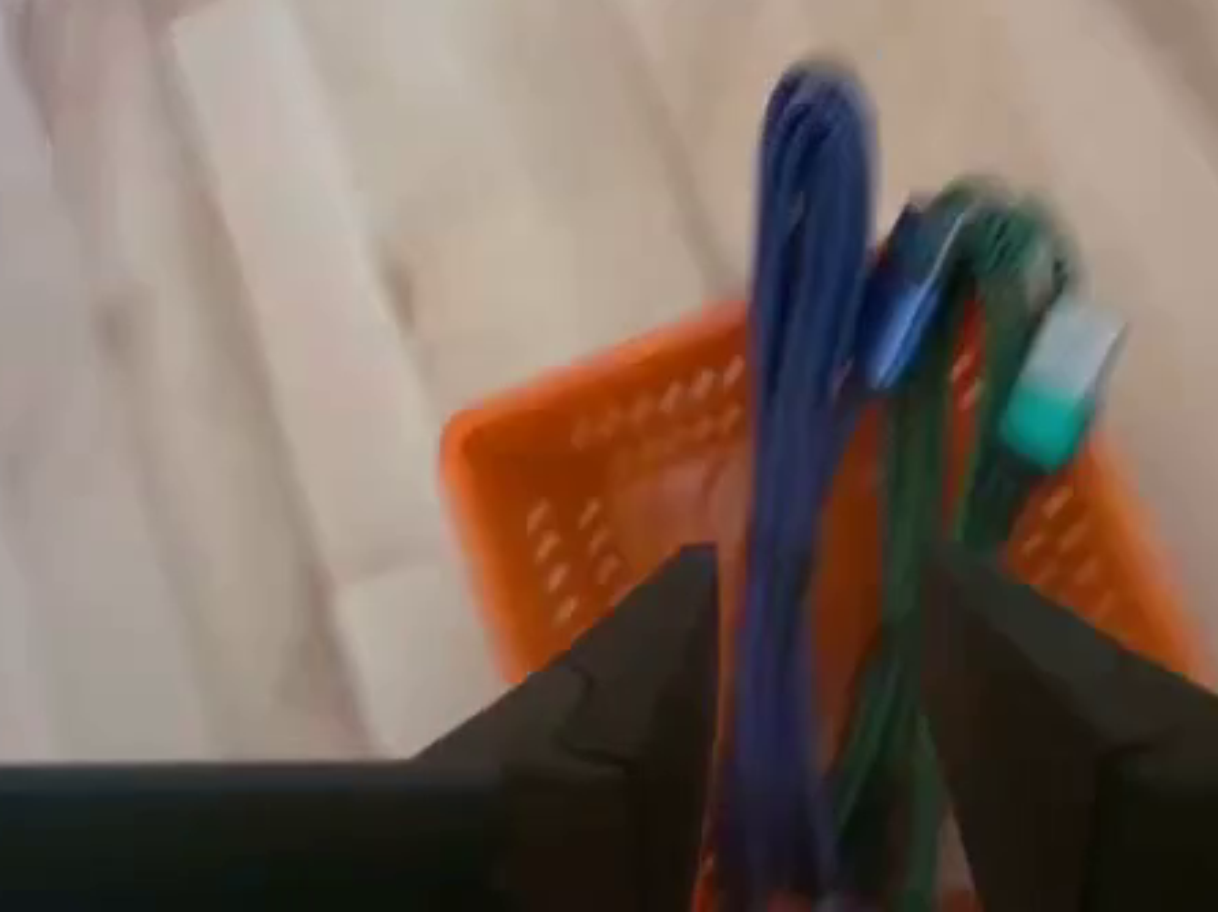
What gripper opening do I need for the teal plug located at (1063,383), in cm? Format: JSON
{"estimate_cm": 1.3}

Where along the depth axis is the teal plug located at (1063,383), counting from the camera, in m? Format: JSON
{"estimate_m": 0.138}

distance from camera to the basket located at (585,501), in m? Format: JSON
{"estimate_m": 0.197}

